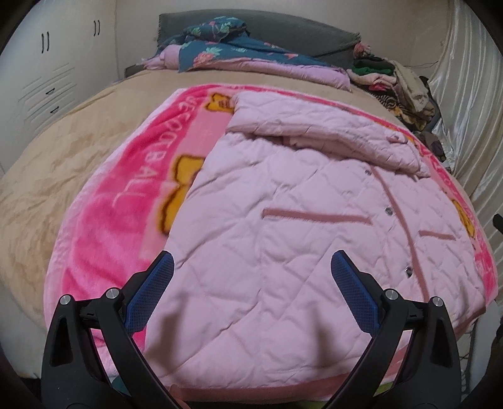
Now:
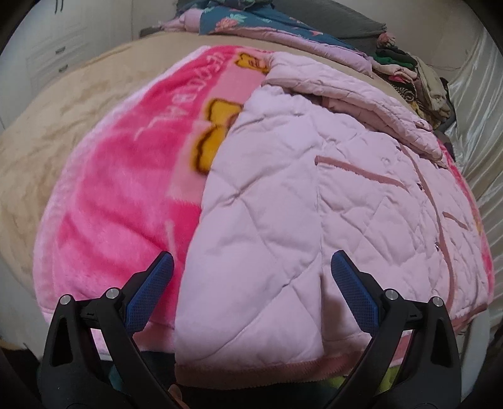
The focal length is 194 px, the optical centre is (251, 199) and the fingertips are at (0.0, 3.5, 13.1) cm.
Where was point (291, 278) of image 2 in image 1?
[229, 323]
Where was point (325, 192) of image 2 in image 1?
[269, 245]
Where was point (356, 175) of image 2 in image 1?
[303, 222]
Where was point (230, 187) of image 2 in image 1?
[180, 253]
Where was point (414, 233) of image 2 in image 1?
[373, 267]
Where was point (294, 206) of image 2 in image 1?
[233, 264]
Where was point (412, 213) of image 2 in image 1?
[370, 248]
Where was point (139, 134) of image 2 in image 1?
[116, 199]
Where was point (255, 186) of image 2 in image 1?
[199, 250]
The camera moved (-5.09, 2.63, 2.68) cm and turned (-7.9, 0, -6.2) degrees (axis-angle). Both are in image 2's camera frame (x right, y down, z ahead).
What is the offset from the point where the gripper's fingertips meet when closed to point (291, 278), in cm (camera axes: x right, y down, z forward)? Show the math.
Match in image 1: (229, 323)
Lens distortion: too large to triangulate
Estimated depth ≈ 11.3 cm
Right of the camera ≈ 2.5 cm
Down from the camera ≈ 4.9 cm
Offset = (right, down, depth) − fingertips = (2.5, 4.9, 11.3) − (0.0, 3.5, 13.1) = (2.5, 1.4, -1.8) cm
Between the fingers? maybe
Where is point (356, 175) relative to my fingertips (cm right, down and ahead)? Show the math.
Match in image 1: (303, 222)
Lens distortion: too large to triangulate
Estimated depth ≈ 17.2 cm
Right of the camera ≈ 10.4 cm
Down from the camera ≈ -2.4 cm
Offset = (right, down, depth) − fingertips = (10.4, -2.4, 17.2) − (0.0, 3.5, 13.1) = (10.4, -5.9, 4.1) cm
Between the fingers? no
